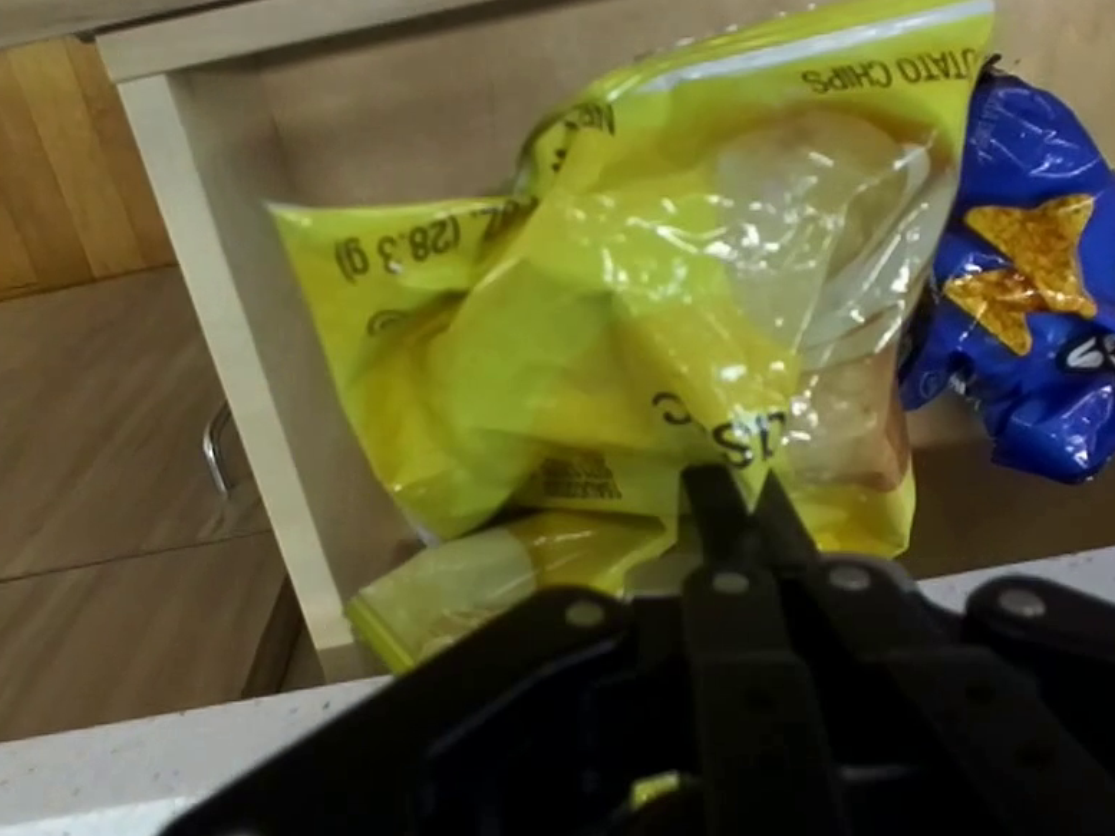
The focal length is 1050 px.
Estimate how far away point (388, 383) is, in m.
0.166
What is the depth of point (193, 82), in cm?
27.5
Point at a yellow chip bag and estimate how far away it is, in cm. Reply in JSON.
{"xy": [597, 330], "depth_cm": 14.6}
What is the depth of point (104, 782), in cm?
28.2
